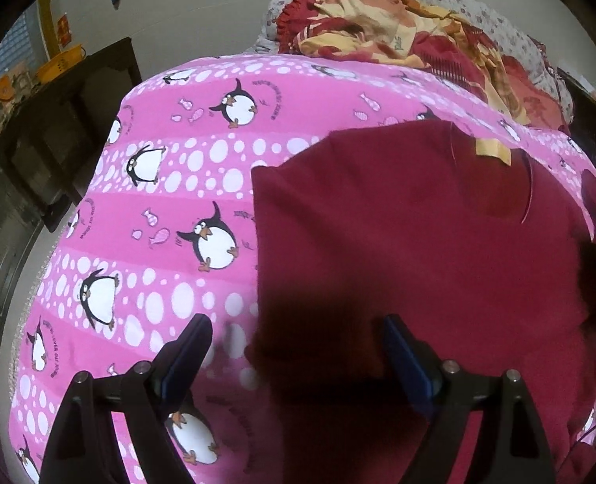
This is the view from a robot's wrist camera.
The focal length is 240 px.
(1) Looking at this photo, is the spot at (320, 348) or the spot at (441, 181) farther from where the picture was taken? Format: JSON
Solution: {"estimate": "spot at (441, 181)"}
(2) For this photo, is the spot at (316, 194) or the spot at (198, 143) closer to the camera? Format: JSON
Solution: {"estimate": "spot at (316, 194)"}
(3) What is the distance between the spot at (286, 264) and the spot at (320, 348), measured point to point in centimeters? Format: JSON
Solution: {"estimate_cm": 5.3}
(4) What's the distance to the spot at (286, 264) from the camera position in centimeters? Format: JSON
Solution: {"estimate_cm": 14.5}
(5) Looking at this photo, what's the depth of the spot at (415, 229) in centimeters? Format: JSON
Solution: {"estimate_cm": 15.4}
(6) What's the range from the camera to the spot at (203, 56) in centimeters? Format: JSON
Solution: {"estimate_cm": 96.8}
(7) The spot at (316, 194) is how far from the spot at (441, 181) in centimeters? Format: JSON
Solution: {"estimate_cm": 10.6}
